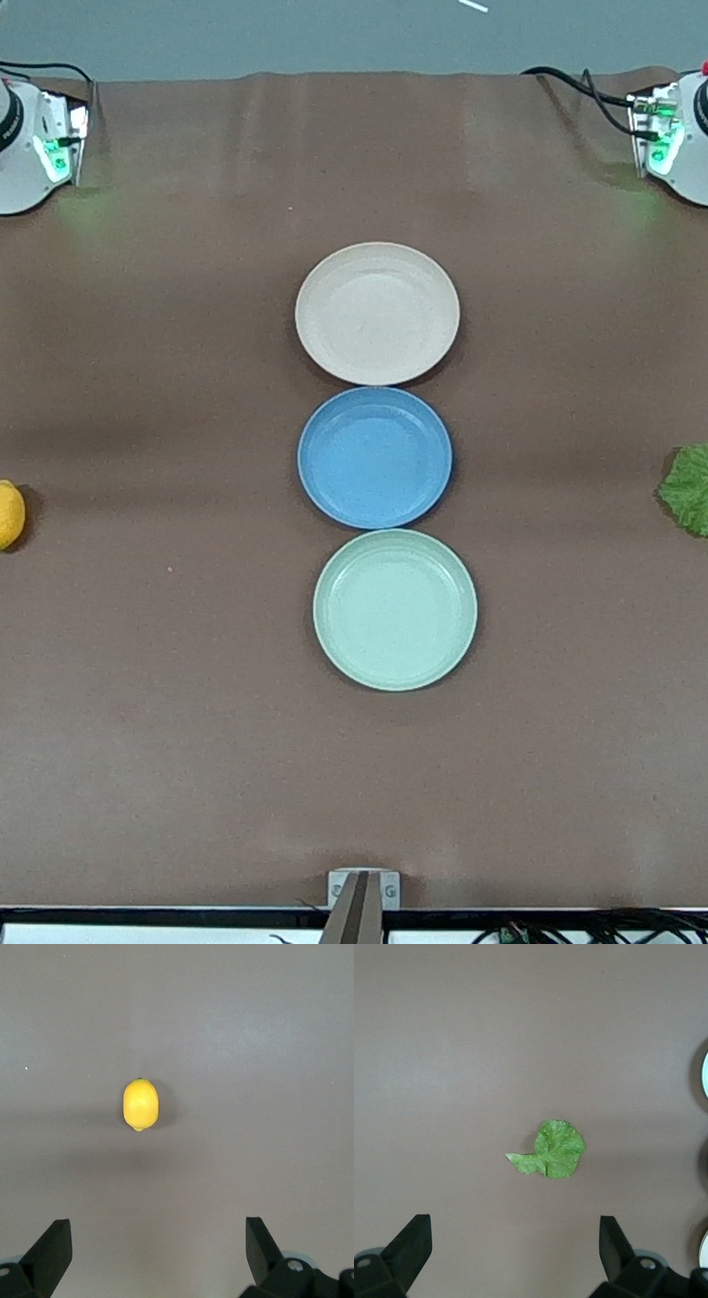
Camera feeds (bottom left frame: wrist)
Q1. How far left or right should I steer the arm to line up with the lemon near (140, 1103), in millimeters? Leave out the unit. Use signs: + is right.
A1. -49

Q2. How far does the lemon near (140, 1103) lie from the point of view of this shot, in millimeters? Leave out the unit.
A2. 489

